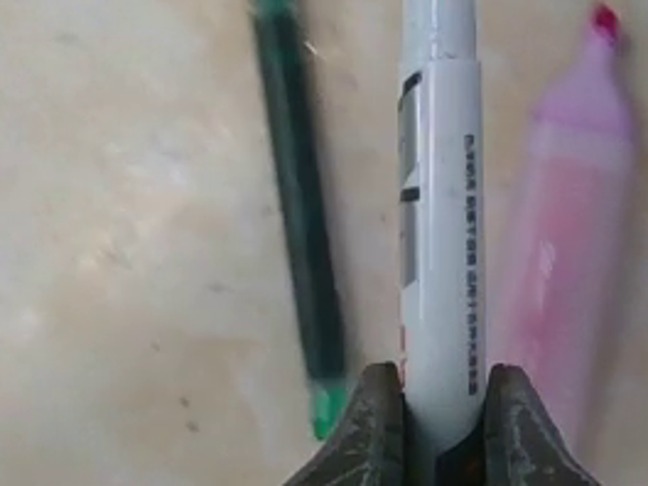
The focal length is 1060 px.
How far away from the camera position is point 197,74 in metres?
0.223

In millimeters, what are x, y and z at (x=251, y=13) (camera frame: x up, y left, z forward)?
(46, 13, 215)

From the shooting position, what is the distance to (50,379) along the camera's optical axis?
232mm

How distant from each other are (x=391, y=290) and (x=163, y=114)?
59 mm

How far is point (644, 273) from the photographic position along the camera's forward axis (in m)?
0.212

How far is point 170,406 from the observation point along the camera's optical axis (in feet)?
0.749

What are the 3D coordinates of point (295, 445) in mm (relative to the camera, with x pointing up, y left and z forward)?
(-42, 5, 225)

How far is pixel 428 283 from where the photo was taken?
0.124 meters

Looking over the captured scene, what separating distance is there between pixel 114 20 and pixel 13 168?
0.037m

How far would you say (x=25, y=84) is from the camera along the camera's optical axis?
228 mm

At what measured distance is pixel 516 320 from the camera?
21.7 cm

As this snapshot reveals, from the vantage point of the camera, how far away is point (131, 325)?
228 mm

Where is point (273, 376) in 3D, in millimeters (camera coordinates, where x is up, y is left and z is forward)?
(-28, 9, 225)

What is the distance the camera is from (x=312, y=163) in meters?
0.215
